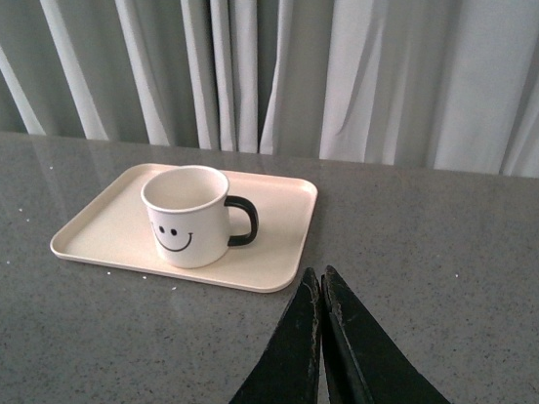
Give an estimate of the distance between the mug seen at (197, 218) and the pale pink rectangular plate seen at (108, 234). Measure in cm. around 17.3 centimeters
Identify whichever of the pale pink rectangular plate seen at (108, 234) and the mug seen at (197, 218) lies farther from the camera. the pale pink rectangular plate
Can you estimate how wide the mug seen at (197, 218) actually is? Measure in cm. around 10.5 centimeters
